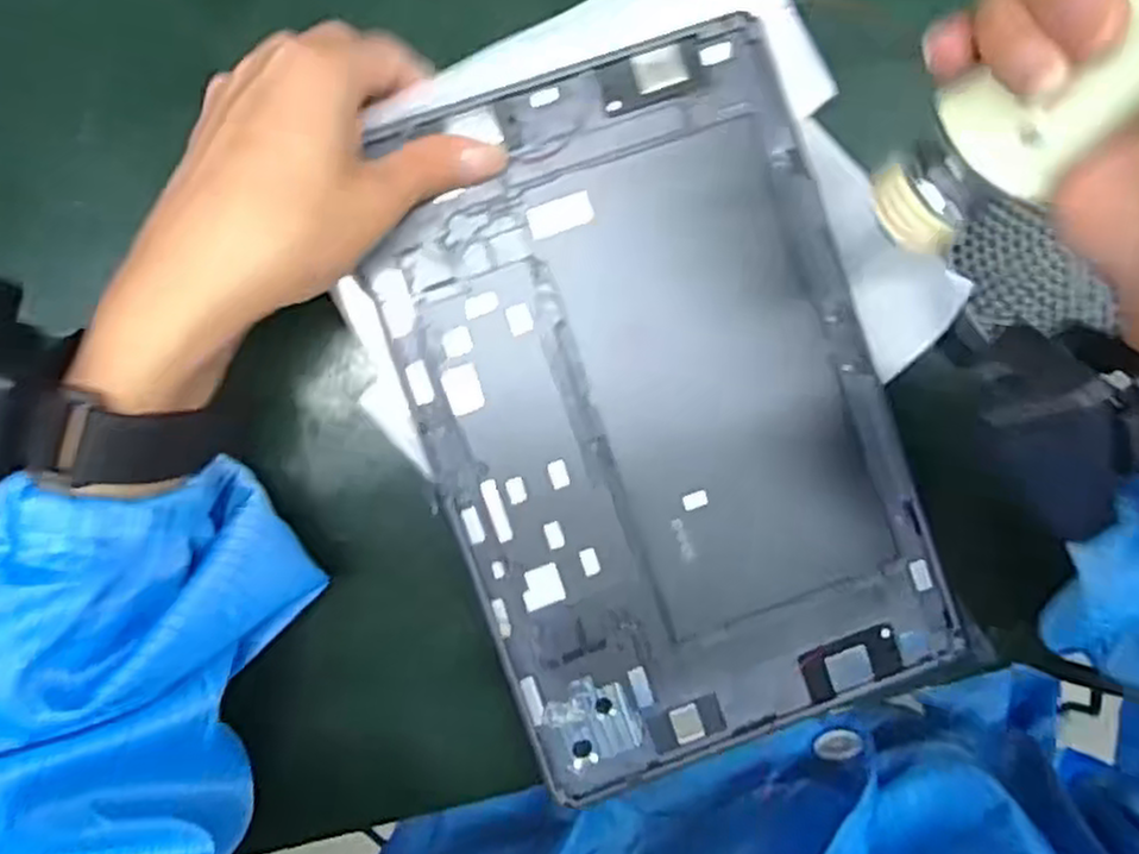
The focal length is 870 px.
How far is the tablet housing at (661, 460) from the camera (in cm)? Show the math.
Endpoints: (537, 77), (756, 730)
True size ≈ 25.4 cm
Size in the image = √((756 − 537)² + (730 − 77)²) = 689 px
Depth = focal length × true size ÷ size in the image = 870 × 25.4 ÷ 689 = 32.1 cm
